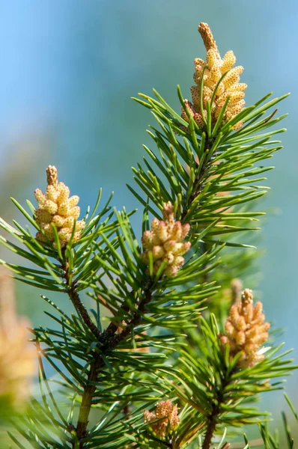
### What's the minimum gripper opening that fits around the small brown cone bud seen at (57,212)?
1.9 centimeters

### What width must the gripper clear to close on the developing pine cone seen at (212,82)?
2.5 centimeters

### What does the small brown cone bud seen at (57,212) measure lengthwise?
3.5 centimeters

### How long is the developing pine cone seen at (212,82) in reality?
4.5 centimeters

